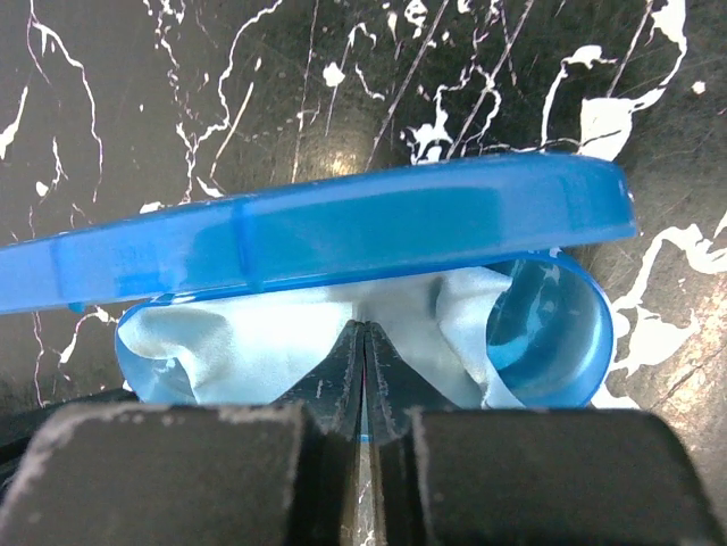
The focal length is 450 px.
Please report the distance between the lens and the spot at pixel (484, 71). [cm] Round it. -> 13 centimetres.
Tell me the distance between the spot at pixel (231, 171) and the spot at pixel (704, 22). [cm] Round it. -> About 14 centimetres.
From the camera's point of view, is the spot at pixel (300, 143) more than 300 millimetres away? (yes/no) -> No.
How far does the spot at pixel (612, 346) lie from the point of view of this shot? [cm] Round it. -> I'd say 13 centimetres.
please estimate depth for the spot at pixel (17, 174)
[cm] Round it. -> About 19 centimetres from the camera.
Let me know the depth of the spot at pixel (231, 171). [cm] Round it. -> Estimated at 16 centimetres.
